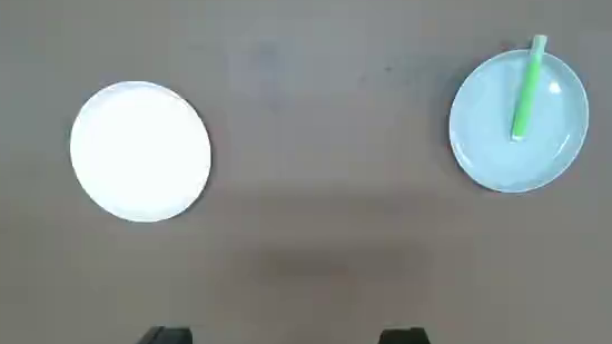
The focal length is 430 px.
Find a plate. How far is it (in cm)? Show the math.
Pixel: (506, 166)
Endpoints: (450, 121), (588, 121)
Apparent size = 588 − 450 = 138 px
Physical size ≈ 18.6 cm
Distance = focal length × physical size / apparent size = 430 × 18.6 / 138 = 58.0 cm
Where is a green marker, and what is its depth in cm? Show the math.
Pixel: (521, 118)
Endpoints: (516, 141), (541, 34)
Apparent size = √((541 − 516)² + (141 − 34)²) = 110 px
Physical size ≈ 13.5 cm
Distance = focal length × physical size / apparent size = 430 × 13.5 / 110 = 52.8 cm
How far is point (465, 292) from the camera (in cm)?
62.8
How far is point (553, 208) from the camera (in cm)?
60.6
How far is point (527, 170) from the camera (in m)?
0.589
